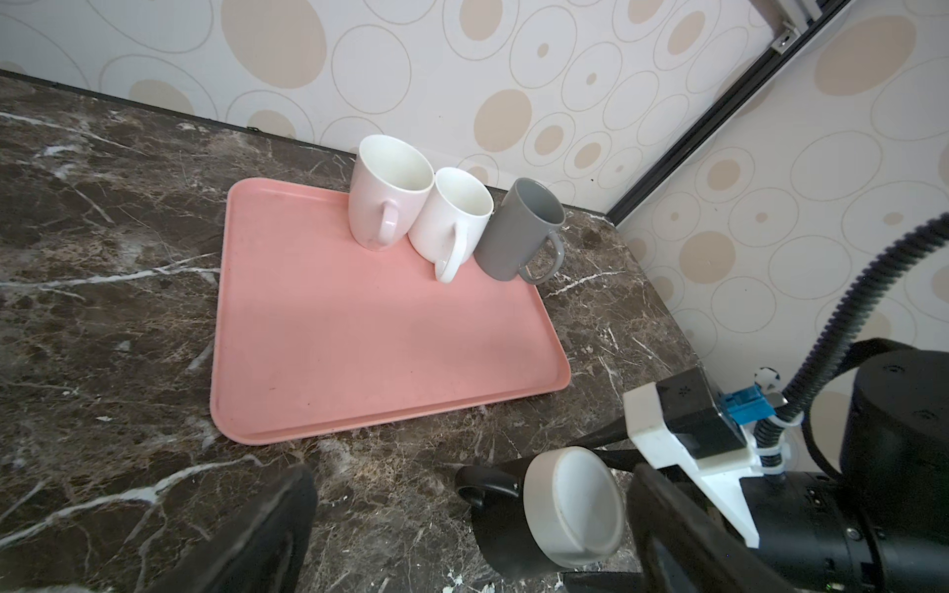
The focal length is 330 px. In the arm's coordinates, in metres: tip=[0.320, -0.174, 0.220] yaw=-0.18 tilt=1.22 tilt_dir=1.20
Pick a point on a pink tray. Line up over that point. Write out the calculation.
Pink tray: pixel (351, 342)
Going straight down, the gripper lands at: (331, 556)
Gap right in the picture ≈ -0.022 m (measured parallel to the ground, though from here the point appears right of the landing spot)
Gap up in the picture ≈ 0.158 m
Picture right, in the arm's axes = (cos(yaw), sin(yaw)) = (cos(-0.18), sin(-0.18)) = (0.984, -0.179)
Picture up, in the arm's axes = (-sin(yaw), cos(yaw)) = (0.179, 0.984)
Move = gap right × picture right + gap up × picture up = -0.022 × (0.984, -0.179) + 0.158 × (0.179, 0.984) = (0.007, 0.159) m
Goal = tip + move = (0.320, -0.174) + (0.007, 0.159) = (0.327, -0.015) m
Distance to move = √(0.007² + 0.159²) = 0.159 m
Lined up already (within 0.02 m)? 0.159 ≥ 0.02, so no
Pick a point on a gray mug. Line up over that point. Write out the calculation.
Gray mug: pixel (525, 223)
Going straight down, the gripper lands at: (331, 556)
Gap right in the picture ≈ 0.135 m
Gap up in the picture ≈ 0.306 m
Picture right, in the arm's axes = (cos(yaw), sin(yaw)) = (cos(-0.18), sin(-0.18)) = (0.984, -0.179)
Picture up, in the arm's axes = (-sin(yaw), cos(yaw)) = (0.179, 0.984)
Move = gap right × picture right + gap up × picture up = 0.135 × (0.984, -0.179) + 0.306 × (0.179, 0.984) = (0.188, 0.277) m
Goal = tip + move = (0.320, -0.174) + (0.188, 0.277) = (0.508, 0.103) m
Distance to move = √(0.188² + 0.277²) = 0.335 m
Lined up already (within 0.02 m)? 0.335 ≥ 0.02, so no
